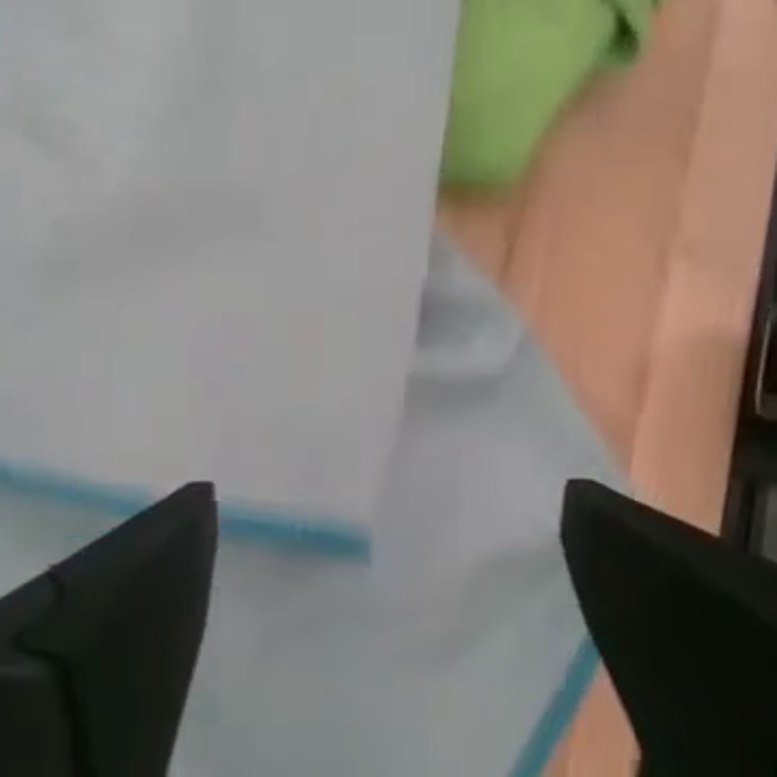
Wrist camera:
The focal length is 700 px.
[request] Project the fingertip-to-lime green towel at (536,44) vector onto the approach axis: how long is it? Measure in metres.
[reply] 0.172 m.
[request] Which way should you move, and how far in each direction, so you point directly at the lime green towel at (536,44)? Measure in metres.
[reply] 0.061 m to the right, 0.088 m up.
